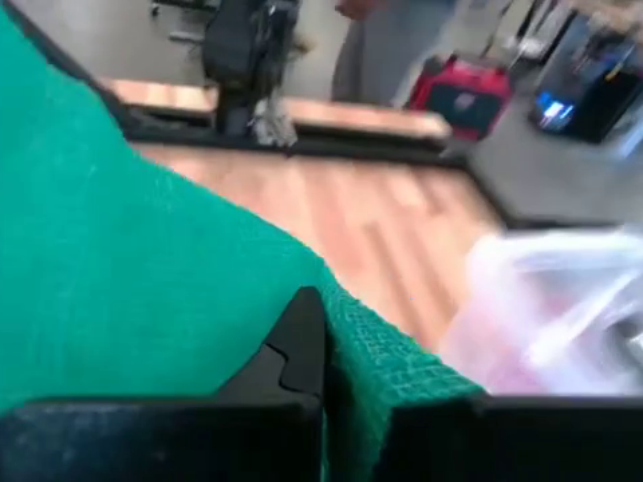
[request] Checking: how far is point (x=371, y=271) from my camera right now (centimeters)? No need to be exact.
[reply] approximately 49 centimeters
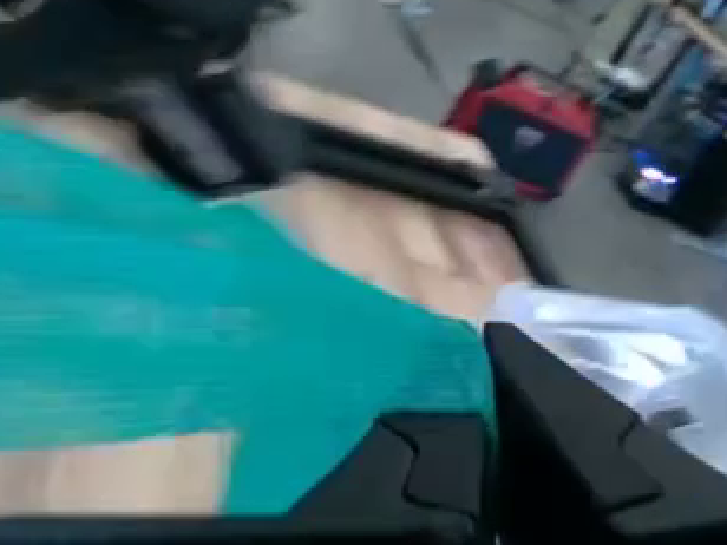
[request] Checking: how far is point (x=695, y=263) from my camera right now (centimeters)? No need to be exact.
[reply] approximately 301 centimeters
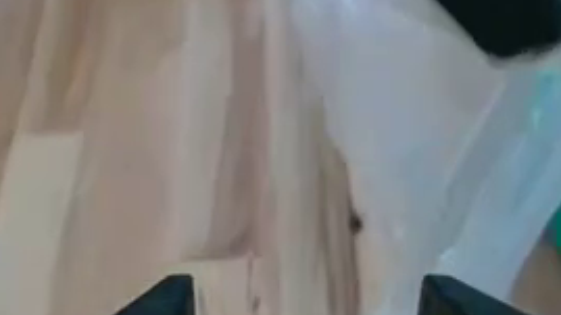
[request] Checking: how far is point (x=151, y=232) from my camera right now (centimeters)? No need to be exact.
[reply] approximately 30 centimeters
